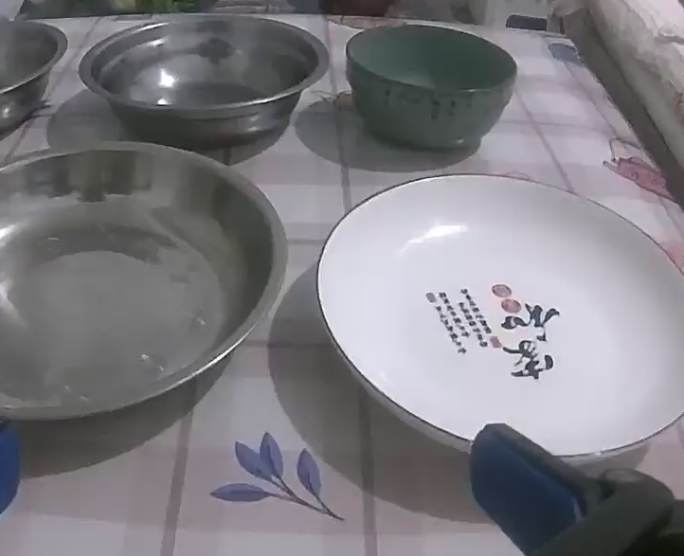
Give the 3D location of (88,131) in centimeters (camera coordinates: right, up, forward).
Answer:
(-17.6, 10.4, 46.6)

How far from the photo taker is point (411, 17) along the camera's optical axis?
821 millimetres

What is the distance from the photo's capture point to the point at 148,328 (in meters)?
0.32

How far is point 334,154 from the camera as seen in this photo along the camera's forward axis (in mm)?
454

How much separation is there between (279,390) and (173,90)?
0.28 m

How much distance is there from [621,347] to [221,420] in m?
0.19

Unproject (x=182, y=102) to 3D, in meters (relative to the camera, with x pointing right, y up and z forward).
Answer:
(-0.112, 0.125, 0.483)

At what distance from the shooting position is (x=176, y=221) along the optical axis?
37.1 centimetres

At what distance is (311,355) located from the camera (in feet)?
1.04

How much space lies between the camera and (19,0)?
1852 millimetres

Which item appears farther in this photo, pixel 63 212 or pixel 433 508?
pixel 63 212

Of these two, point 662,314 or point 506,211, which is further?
point 506,211

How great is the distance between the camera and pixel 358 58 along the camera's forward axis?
471 millimetres

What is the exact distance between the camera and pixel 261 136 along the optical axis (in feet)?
1.52

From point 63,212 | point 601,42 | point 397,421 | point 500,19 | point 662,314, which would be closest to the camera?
point 397,421

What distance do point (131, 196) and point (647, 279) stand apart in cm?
28.1

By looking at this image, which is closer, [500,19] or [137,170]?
[137,170]

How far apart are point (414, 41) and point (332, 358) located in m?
0.28

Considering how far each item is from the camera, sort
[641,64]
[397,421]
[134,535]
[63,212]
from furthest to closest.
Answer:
1. [641,64]
2. [63,212]
3. [397,421]
4. [134,535]

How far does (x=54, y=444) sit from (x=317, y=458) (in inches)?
4.23

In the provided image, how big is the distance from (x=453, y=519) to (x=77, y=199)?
0.27 metres

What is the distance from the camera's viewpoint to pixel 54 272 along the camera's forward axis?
0.34 meters

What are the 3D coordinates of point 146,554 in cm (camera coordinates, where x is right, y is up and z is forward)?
(-6.8, -10.0, 23.4)
